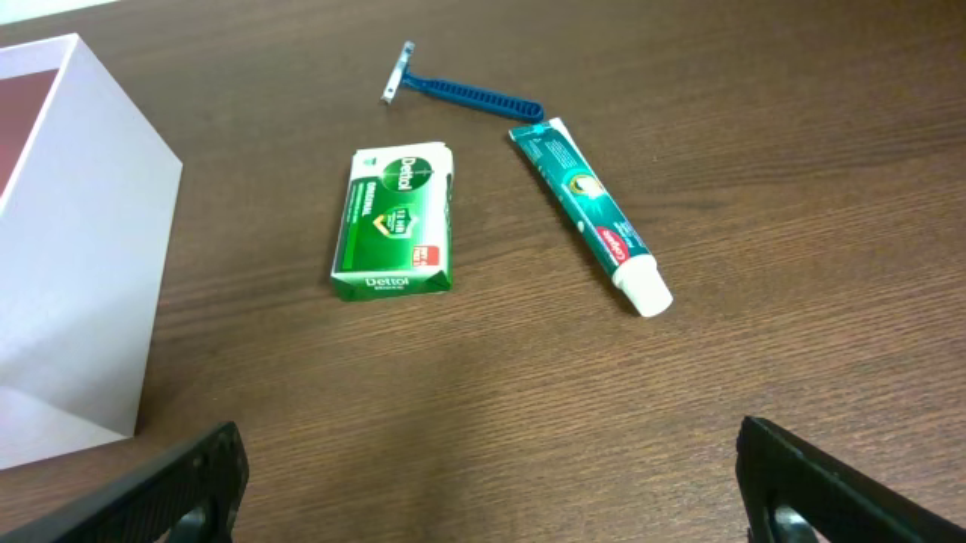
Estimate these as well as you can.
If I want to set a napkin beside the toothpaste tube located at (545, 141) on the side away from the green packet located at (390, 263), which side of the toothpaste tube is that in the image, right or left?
right
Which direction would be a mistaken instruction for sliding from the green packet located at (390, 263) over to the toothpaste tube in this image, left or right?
left
